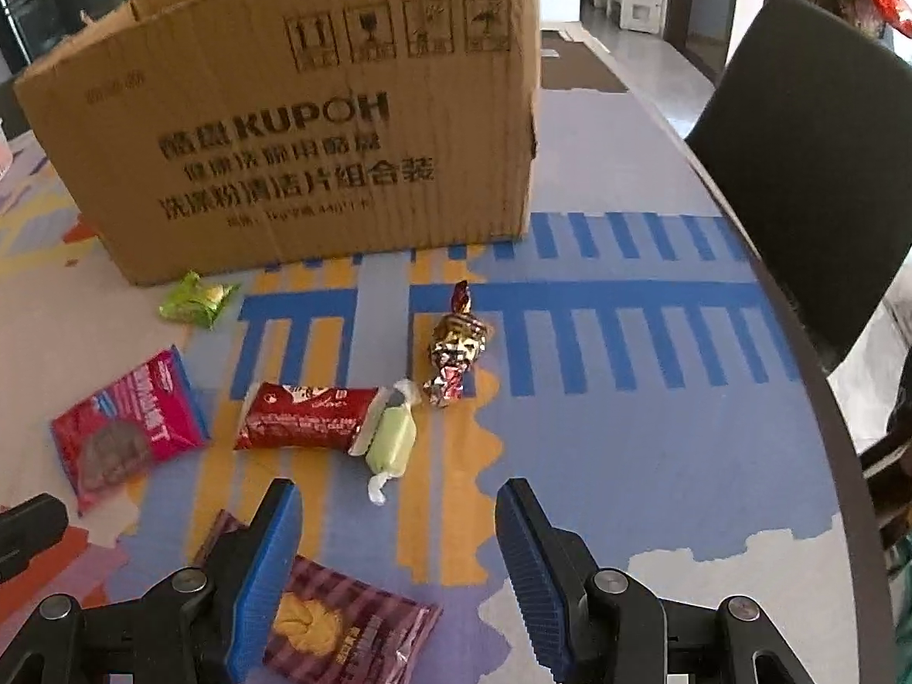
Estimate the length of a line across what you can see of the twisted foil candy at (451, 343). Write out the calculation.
Physical span ≈ 2.0 cm
Edges: (432, 334), (478, 356)
Span in the image = √((478 − 432)² + (356 − 334)²) = 51 px
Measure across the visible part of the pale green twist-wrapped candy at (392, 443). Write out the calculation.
Physical span ≈ 4.7 cm
Edges: (370, 500), (416, 386)
Span in the image = √((416 − 370)² + (500 − 386)²) = 123 px
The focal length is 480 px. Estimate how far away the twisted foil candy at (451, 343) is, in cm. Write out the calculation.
Depth = focal length × physical span ÷ span in the image = 480 × 2.0 ÷ 51 = 18.8 cm
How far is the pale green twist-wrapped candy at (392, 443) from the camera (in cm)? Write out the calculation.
Depth = focal length × physical span ÷ span in the image = 480 × 4.7 ÷ 123 = 18.3 cm
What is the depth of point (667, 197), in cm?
25.0
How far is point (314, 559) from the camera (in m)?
0.161
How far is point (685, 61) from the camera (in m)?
2.132
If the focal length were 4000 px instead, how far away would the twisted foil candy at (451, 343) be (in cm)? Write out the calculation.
Depth = focal length × physical span ÷ span in the image = 4000 × 2.0 ÷ 51 = 156.9 cm
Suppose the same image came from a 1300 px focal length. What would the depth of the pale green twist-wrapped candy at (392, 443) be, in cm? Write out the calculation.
Depth = focal length × physical span ÷ span in the image = 1300 × 4.7 ÷ 123 = 49.7 cm
